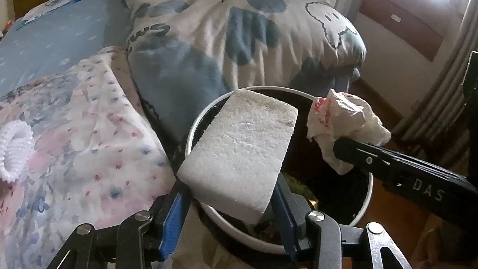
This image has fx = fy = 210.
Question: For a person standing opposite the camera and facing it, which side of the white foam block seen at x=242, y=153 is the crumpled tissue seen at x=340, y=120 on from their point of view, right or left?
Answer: Left

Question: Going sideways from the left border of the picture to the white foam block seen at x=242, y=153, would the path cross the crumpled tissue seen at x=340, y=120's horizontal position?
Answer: No

